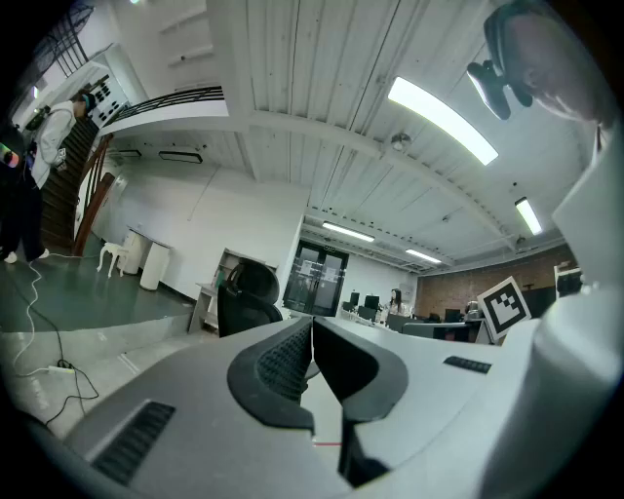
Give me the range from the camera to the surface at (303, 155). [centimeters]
The depth is 206.2 centimeters.
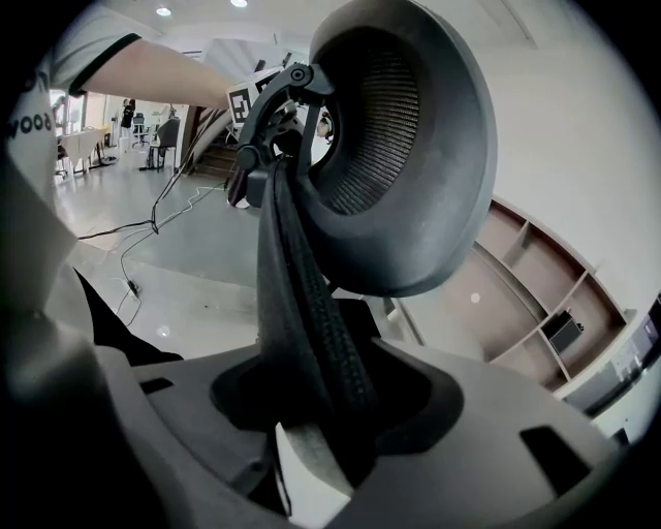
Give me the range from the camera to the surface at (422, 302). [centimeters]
The depth is 66.2 centimeters.
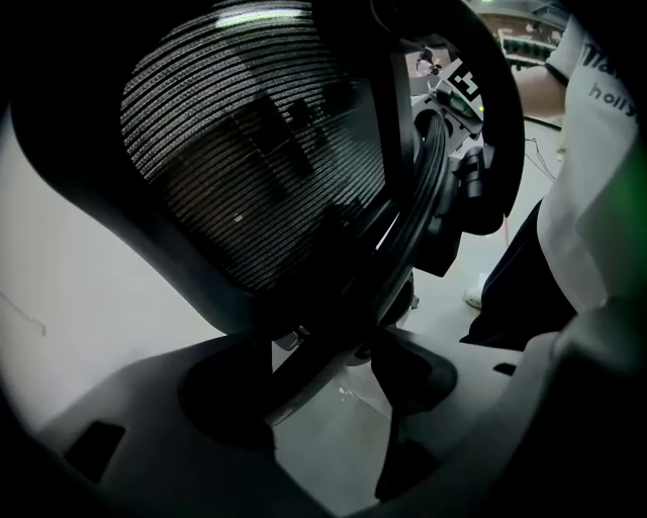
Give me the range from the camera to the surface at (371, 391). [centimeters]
The depth is 55.5 centimeters.
